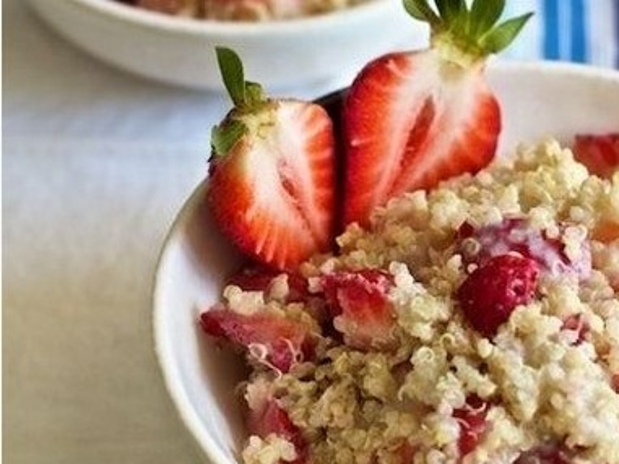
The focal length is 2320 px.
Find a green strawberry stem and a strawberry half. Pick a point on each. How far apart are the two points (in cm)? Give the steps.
Green strawberry stem: at (239, 99), depth ≈ 49.4 cm
Strawberry half: at (272, 172), depth ≈ 50.0 cm
Offset across the image ≈ 1.7 cm
Depth offset = 50.0 - 49.4 = 0.6 cm
Total distance = √(offset across the image² + depth offset²) = √(1.7² + 0.6²) = 1.8 cm
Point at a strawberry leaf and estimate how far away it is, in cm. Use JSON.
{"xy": [233, 75], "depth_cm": 48.9}
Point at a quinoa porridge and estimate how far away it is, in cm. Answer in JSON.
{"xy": [536, 383], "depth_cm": 45.4}
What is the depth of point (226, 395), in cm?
49.4
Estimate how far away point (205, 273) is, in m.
0.51
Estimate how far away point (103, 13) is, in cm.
57.5
